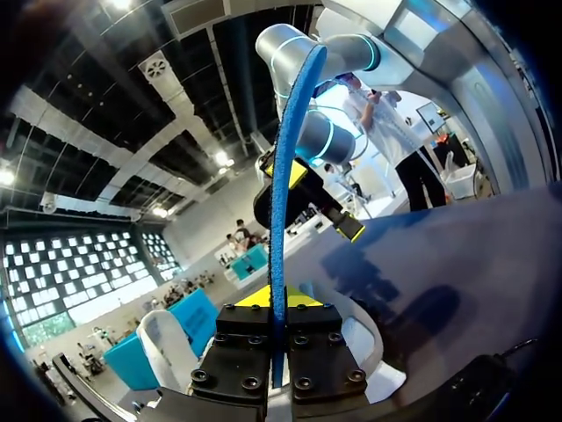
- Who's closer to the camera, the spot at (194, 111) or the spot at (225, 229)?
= spot at (194, 111)
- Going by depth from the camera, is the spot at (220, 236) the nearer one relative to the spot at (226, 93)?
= No.
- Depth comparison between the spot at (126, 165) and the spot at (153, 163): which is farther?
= spot at (153, 163)
